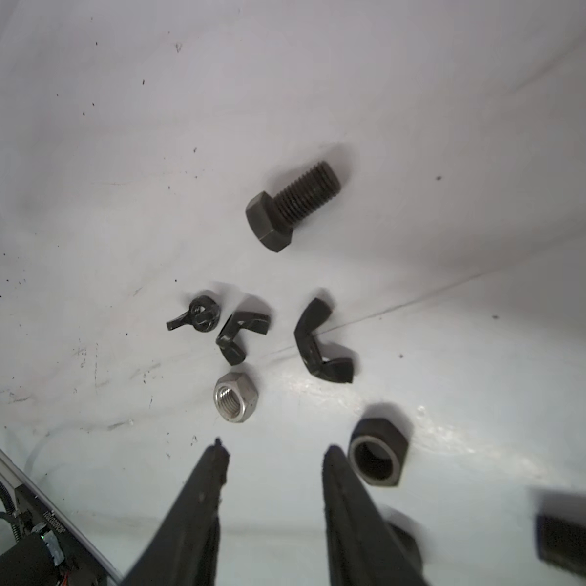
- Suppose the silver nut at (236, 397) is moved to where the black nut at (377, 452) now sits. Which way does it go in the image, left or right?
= right
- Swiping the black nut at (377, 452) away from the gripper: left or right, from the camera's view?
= right
